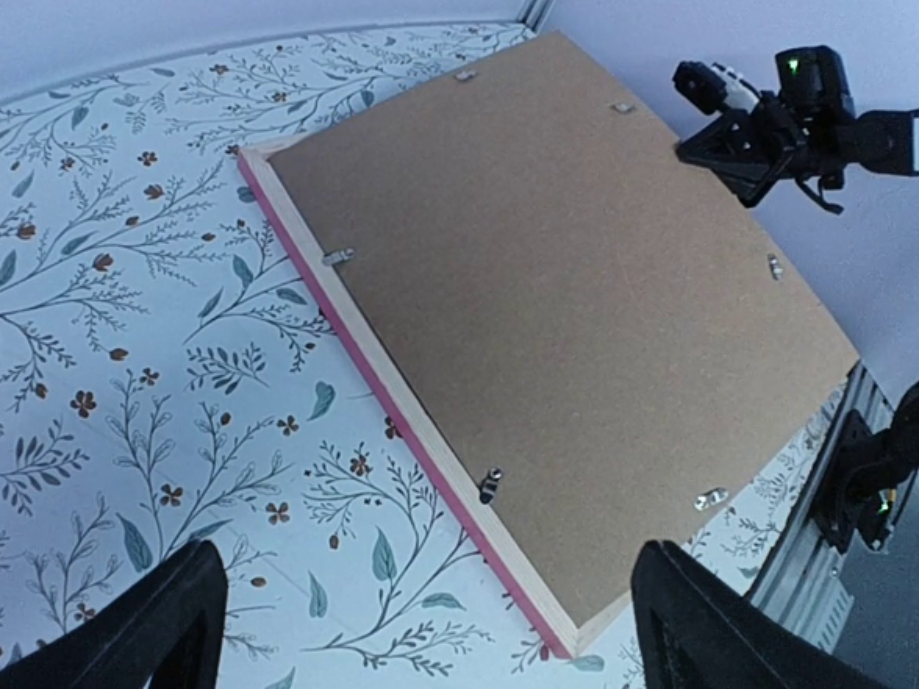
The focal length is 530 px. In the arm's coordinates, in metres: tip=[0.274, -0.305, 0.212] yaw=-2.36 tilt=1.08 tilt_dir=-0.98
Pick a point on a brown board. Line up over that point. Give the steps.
Brown board: pixel (566, 291)
Spot straight below the gripper: (306, 604)
Error right in the image ≈ 0.146 m
Error up in the image ≈ 0.196 m
Image right, in the arm's axes = (cos(yaw), sin(yaw)) = (cos(-2.36), sin(-2.36)) = (-0.710, -0.704)
Image up, in the arm's axes = (-sin(yaw), cos(yaw)) = (0.704, -0.710)
Move = error right * image right + error up * image up = 0.146 * (-0.710, -0.704) + 0.196 * (0.704, -0.710) = (0.034, -0.242) m
Target = tip + move = (0.274, -0.305) + (0.034, -0.242) = (0.308, -0.547) m
Distance to move = sqrt(0.034^2 + (-0.242)^2) = 0.244 m
Lined up before the move (within 0.02 m)? 0.244 >= 0.02, so no
